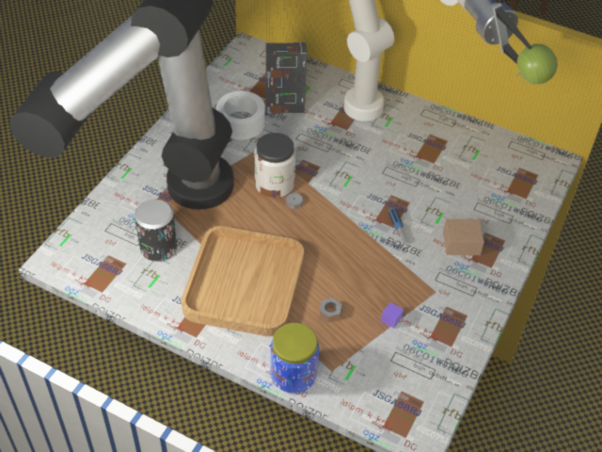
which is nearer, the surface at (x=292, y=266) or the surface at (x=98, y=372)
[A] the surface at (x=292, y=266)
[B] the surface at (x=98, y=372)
[A] the surface at (x=292, y=266)
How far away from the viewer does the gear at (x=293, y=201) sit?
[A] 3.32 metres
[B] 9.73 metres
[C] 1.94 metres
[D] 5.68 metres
[C] 1.94 metres
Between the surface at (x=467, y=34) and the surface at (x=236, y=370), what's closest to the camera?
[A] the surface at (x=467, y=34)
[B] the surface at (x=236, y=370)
[B] the surface at (x=236, y=370)
